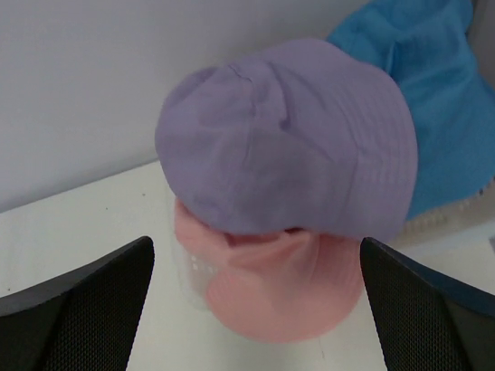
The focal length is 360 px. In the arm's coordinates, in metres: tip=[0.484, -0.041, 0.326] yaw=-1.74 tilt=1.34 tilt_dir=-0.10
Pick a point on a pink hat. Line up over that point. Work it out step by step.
Pink hat: pixel (275, 290)
Where the gripper would land: (317, 304)
Error right in the picture ≈ -0.029 m
Error up in the picture ≈ 0.007 m
Picture right, in the arm's axes = (cos(yaw), sin(yaw)) = (cos(-1.74), sin(-1.74)) = (-0.168, -0.986)
Picture up, in the arm's axes = (-sin(yaw), cos(yaw)) = (0.986, -0.168)
Move = error right × picture right + error up × picture up = -0.029 × (-0.168, -0.986) + 0.007 × (0.986, -0.168) = (0.012, 0.027) m
Goal = tip + move = (0.484, -0.041) + (0.012, 0.027) = (0.496, -0.014) m
Distance to move = √(0.012² + 0.027²) = 0.030 m
Lined up before moving (within 0.02 m)? 0.030 ≥ 0.02, so no
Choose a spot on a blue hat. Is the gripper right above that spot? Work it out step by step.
Blue hat: pixel (445, 91)
Where the gripper would land: (317, 304)
Error right in the picture ≈ 0.114 m
Error up in the picture ≈ 0.132 m
Picture right, in the arm's axes = (cos(yaw), sin(yaw)) = (cos(-1.74), sin(-1.74)) = (-0.168, -0.986)
Picture up, in the arm's axes = (-sin(yaw), cos(yaw)) = (0.986, -0.168)
Move = error right × picture right + error up × picture up = 0.114 × (-0.168, -0.986) + 0.132 × (0.986, -0.168) = (0.111, -0.135) m
Goal = tip + move = (0.484, -0.041) + (0.111, -0.135) = (0.595, -0.176) m
Distance to move = √(0.111² + (-0.135)²) = 0.175 m
Lined up (within 0.02 m)? 0.175 ≥ 0.02, so no
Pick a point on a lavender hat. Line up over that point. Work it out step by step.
Lavender hat: pixel (292, 136)
Where the gripper would land: (317, 304)
Error right in the picture ≈ 0.007 m (measured parallel to the ground, though from here the point appears left of the landing spot)
Error up in the picture ≈ 0.091 m
Picture right, in the arm's axes = (cos(yaw), sin(yaw)) = (cos(-1.74), sin(-1.74)) = (-0.168, -0.986)
Picture up, in the arm's axes = (-sin(yaw), cos(yaw)) = (0.986, -0.168)
Move = error right × picture right + error up × picture up = 0.007 × (-0.168, -0.986) + 0.091 × (0.986, -0.168) = (0.089, -0.022) m
Goal = tip + move = (0.484, -0.041) + (0.089, -0.022) = (0.573, -0.063) m
Distance to move = √(0.089² + (-0.022)²) = 0.092 m
Lined up before moving (within 0.02 m)? 0.092 ≥ 0.02, so no
